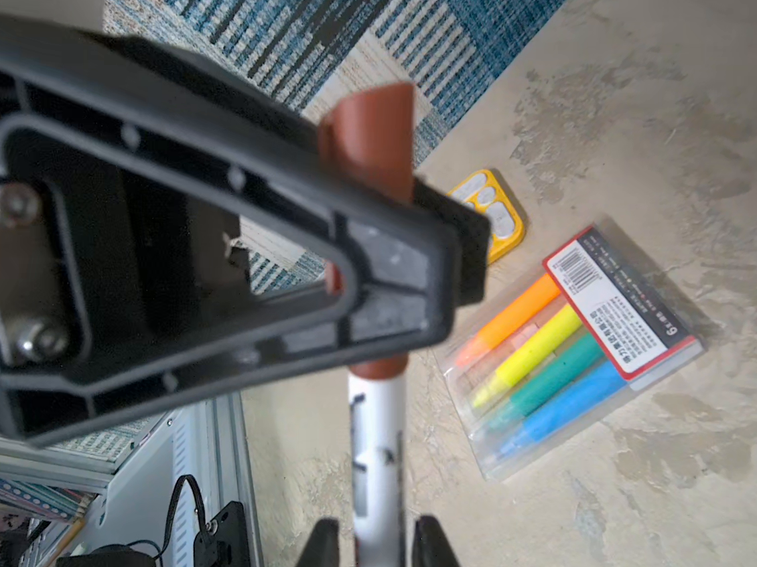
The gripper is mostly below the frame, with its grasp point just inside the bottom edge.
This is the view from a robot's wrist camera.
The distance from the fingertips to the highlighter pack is 216 mm.
